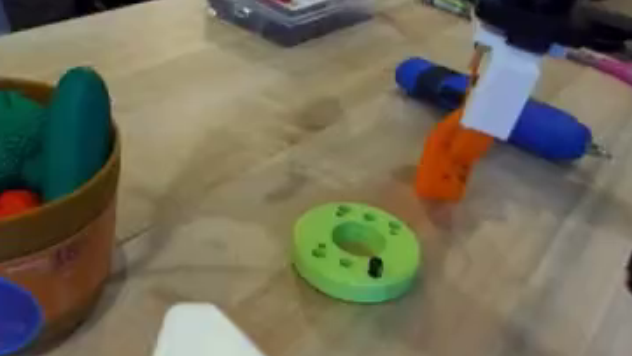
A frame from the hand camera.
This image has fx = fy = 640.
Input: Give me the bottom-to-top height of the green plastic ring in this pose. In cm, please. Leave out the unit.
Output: 2.6
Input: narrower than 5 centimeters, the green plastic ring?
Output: no
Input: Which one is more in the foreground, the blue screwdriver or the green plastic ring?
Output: green plastic ring
